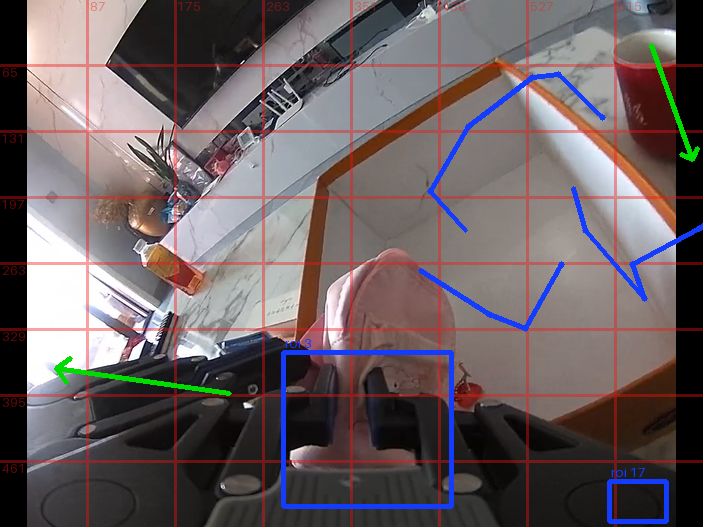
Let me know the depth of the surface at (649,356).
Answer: roughly 17.9 centimetres
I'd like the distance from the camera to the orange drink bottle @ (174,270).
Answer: roughly 81.7 centimetres
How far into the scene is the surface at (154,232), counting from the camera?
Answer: roughly 252.8 centimetres
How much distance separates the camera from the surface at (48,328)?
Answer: roughly 224.1 centimetres
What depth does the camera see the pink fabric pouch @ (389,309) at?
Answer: roughly 15.0 centimetres
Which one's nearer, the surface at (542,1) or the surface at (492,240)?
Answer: the surface at (492,240)
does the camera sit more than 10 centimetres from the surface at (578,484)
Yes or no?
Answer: no
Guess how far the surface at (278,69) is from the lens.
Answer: roughly 187.1 centimetres
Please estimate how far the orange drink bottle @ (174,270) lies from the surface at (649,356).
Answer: roughly 88.3 centimetres
